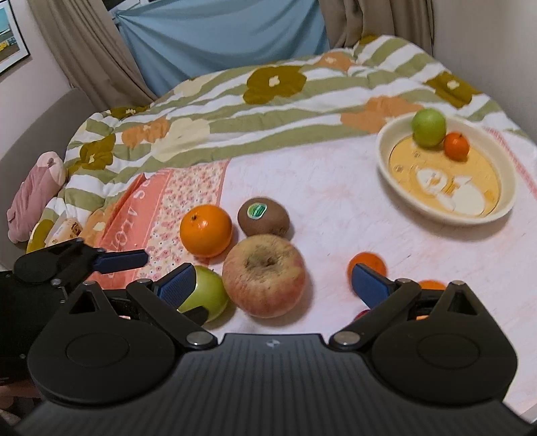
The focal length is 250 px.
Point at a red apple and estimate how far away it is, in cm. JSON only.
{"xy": [263, 275], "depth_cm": 18.4}
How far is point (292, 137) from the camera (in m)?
0.690
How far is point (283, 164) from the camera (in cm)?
35.3
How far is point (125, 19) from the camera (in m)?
0.996
